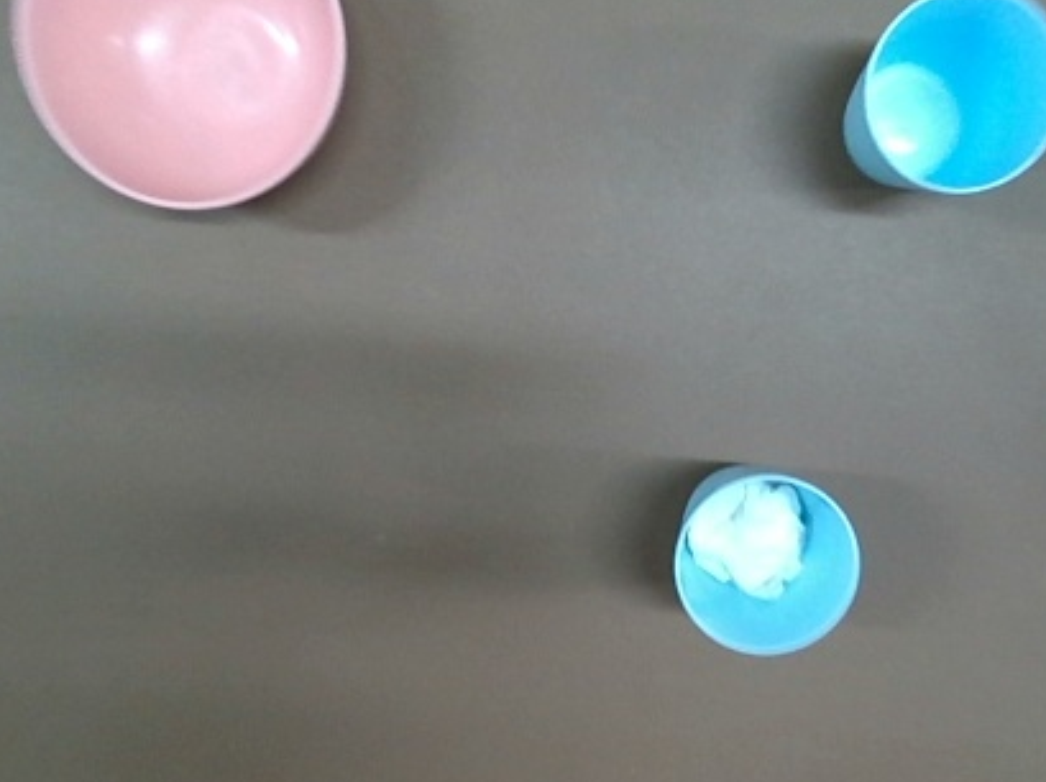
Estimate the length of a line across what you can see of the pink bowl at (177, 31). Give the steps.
True span ≈ 13.3 cm
Opposite edges: (14, 34), (343, 34)
Apparent span = 343 - 14 = 329 px
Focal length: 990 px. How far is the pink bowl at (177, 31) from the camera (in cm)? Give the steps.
Depth = focal length × true span / apparent span = 990 × 13.3 / 329 = 40.0 cm
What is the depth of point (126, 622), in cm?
50.4
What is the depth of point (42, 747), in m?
0.519
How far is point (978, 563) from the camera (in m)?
0.489
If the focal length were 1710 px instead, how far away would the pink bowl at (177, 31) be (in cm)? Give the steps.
Depth = focal length × true span / apparent span = 1710 × 13.3 / 329 = 69.1 cm
